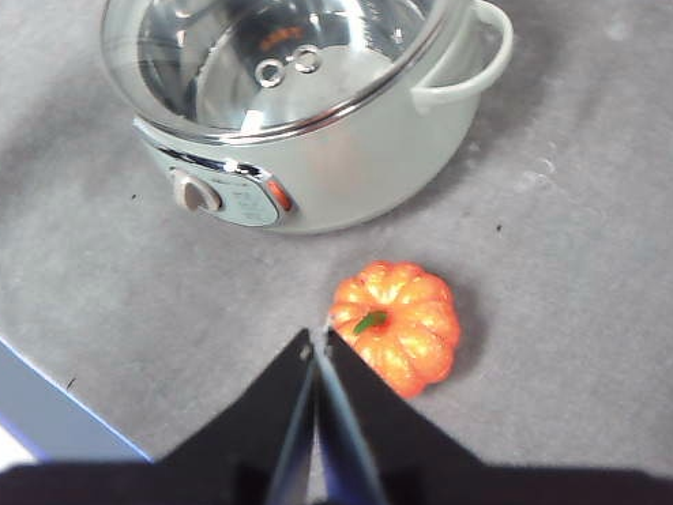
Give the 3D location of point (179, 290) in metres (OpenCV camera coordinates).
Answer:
(-0.121, 0.029, 0.469)

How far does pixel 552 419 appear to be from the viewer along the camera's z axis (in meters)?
0.37

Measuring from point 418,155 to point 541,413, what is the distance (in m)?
0.17

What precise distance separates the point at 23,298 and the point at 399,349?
328 mm

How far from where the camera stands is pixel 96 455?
17.19 inches

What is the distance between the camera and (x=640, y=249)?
39.6 cm

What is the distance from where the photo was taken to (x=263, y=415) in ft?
0.30

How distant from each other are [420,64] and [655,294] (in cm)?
20.1

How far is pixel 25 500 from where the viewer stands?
0.174 feet

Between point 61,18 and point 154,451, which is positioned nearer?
point 154,451

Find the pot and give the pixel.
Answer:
[307, 105]

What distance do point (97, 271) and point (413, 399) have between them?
27.4 centimetres

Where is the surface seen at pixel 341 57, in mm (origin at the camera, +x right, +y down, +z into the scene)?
(4, -156, 486)

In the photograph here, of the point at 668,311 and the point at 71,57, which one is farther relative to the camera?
the point at 71,57

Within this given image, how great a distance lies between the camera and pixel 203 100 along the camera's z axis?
0.48 metres

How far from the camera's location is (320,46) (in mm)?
494

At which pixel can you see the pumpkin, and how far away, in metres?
[397, 324], 0.360 metres

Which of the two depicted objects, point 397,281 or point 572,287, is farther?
point 572,287

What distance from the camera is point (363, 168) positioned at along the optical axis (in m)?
0.37
